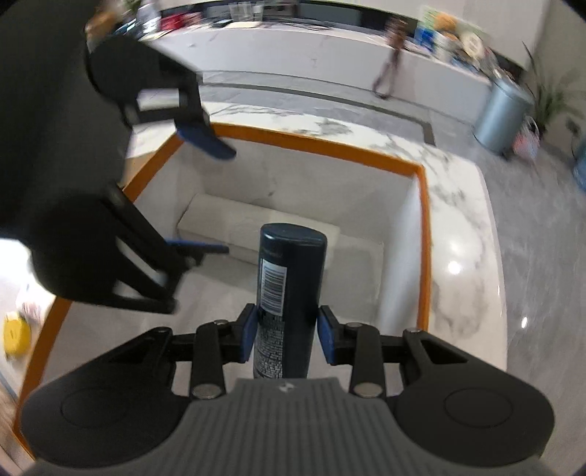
Does the point at (170, 322) appear deeper in the image than the marble counter at (465, 263)?

No

Depth estimate for the point at (237, 229), please. Answer in cm.

28 cm

What distance separates the point at (242, 211) from the camera, in cm?

29 cm

From the camera, how far is the point at (299, 244), in cm?

11 cm

Relative to the camera, is the point at (434, 354) farther off than the point at (226, 231)?

No

What's the distance from my viewpoint to the point at (306, 241), in cm?

11 cm

